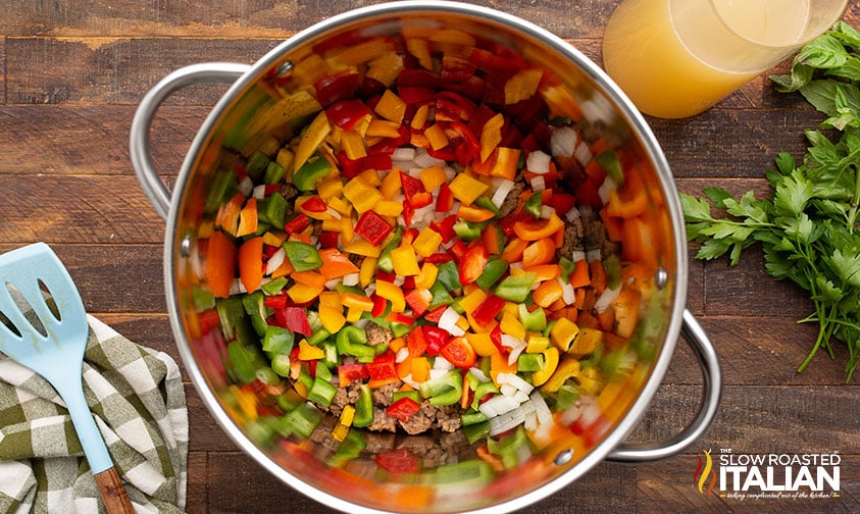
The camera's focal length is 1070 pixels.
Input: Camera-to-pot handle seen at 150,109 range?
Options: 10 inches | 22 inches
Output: 22 inches
